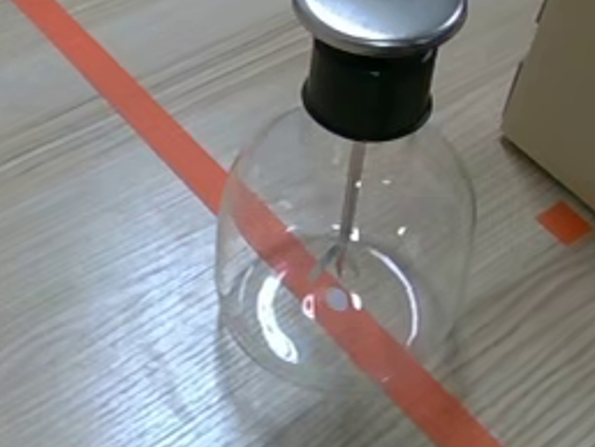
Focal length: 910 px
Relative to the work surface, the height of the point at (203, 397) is 0mm.
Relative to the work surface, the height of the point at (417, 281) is 55mm.
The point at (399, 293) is 52mm above the work surface.
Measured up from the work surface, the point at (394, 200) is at 88mm.
